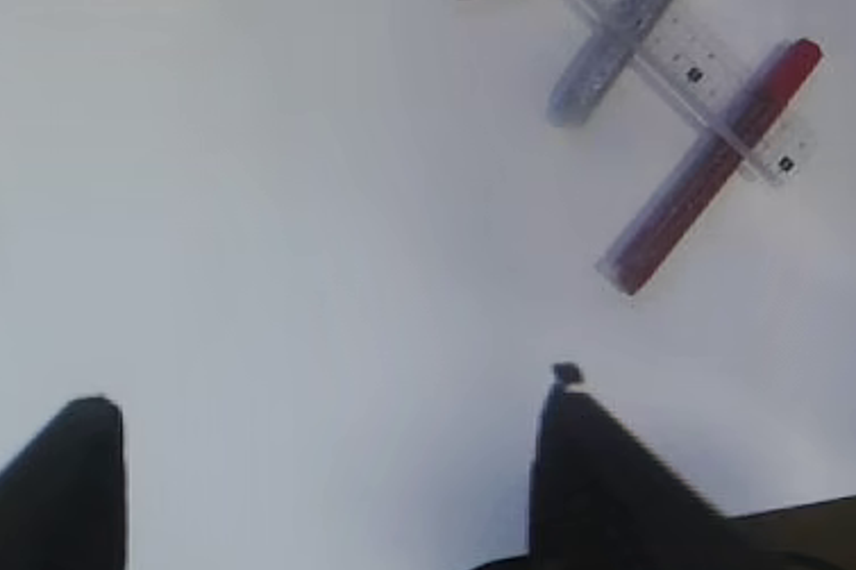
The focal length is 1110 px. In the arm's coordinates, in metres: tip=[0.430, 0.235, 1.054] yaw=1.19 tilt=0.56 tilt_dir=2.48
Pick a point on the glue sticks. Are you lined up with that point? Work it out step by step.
Glue sticks: pixel (648, 14)
Spot straight below the gripper: (181, 401)
Gap right in the picture ≈ 0.183 m
Gap up in the picture ≈ 0.154 m
Picture right, in the arm's axes = (cos(yaw), sin(yaw)) = (cos(1.19), sin(1.19)) = (0.372, 0.928)
Picture up, in the arm's axes = (-sin(yaw), cos(yaw)) = (-0.928, 0.372)
Move = gap right × picture right + gap up × picture up = 0.183 × (0.372, 0.928) + 0.154 × (-0.928, 0.372) = (-0.075, 0.227) m
Goal = tip + move = (0.430, 0.235) + (-0.075, 0.227) = (0.355, 0.462) m
Length of the move = √((-0.075)² + 0.227²) = 0.239 m
Lined up (within 0.02 m)? 0.239 ≥ 0.02, so no
